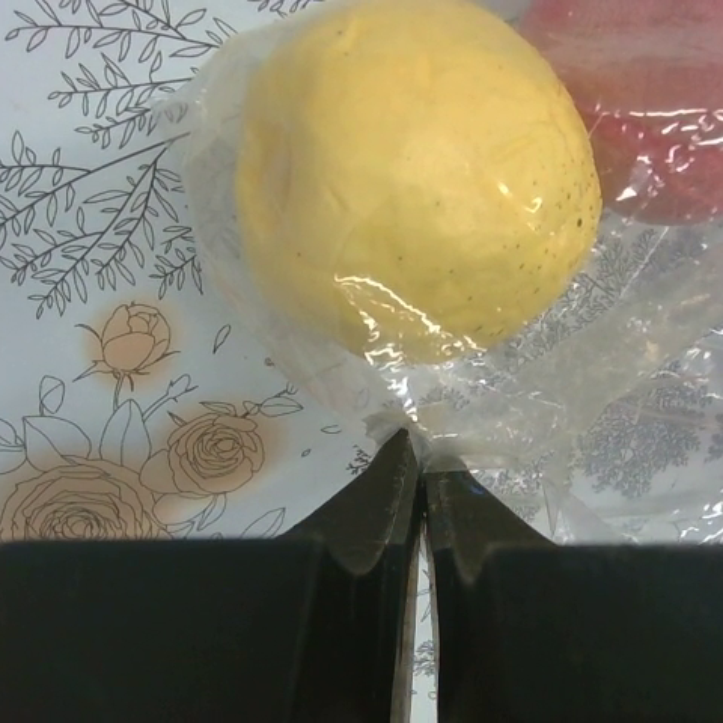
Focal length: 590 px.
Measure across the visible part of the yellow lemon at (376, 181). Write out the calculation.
Actual size ≈ 6.5 cm
Opposite edges: (237, 181), (597, 181)
Size in the image = 597 − 237 = 360 px
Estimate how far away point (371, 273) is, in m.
0.099
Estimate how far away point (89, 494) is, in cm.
16.1
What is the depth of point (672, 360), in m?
0.219
